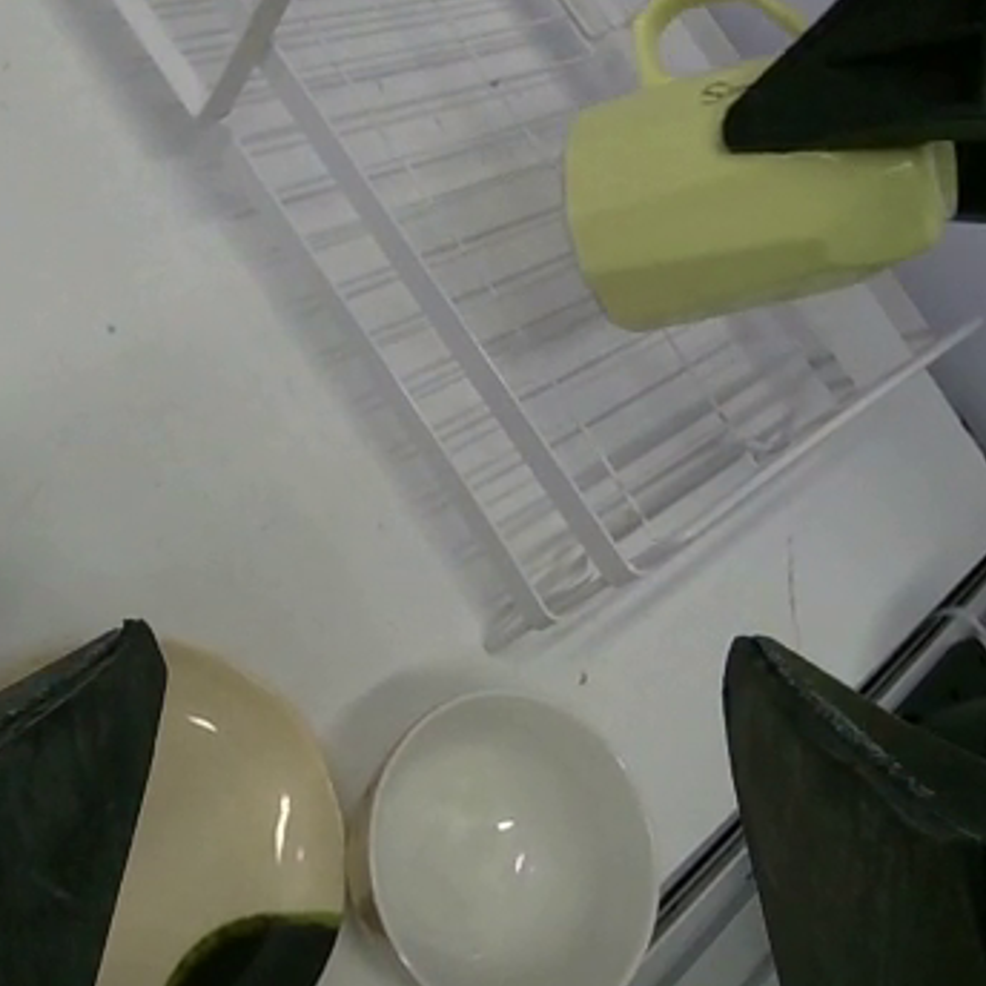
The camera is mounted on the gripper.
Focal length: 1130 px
If a crop mistakenly cut the mug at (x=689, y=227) out of the photo, which half was kept, left or right? -> left
With x increasing rightward, is the step dx from the image centre to the mug positive? -> yes
